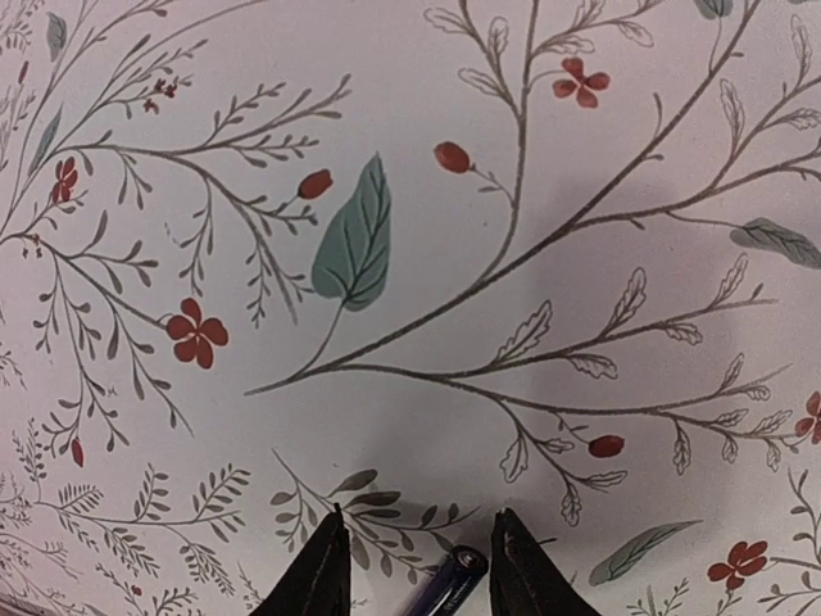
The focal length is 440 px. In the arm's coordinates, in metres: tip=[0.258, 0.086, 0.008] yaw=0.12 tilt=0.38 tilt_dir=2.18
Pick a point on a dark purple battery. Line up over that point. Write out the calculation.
Dark purple battery: pixel (466, 565)
Where the gripper would land: (420, 520)
Error right in the picture: about 0.011 m
Error up in the picture: about -0.010 m
Picture right, in the arm's axes = (cos(yaw), sin(yaw)) = (cos(0.12), sin(0.12)) = (0.993, 0.120)
Picture up, in the arm's axes = (-sin(yaw), cos(yaw)) = (-0.120, 0.993)
Move = error right * picture right + error up * picture up = 0.011 * (0.993, 0.120) + (-0.010) * (-0.120, 0.993) = (0.012, -0.009) m
Target = tip + move = (0.258, 0.086) + (0.012, -0.009) = (0.270, 0.077) m
Length of the move = sqrt(0.012^2 + (-0.009)^2) = 0.015 m
Lined up before the move (within 0.02 m)? 0.015 < 0.02, so yes
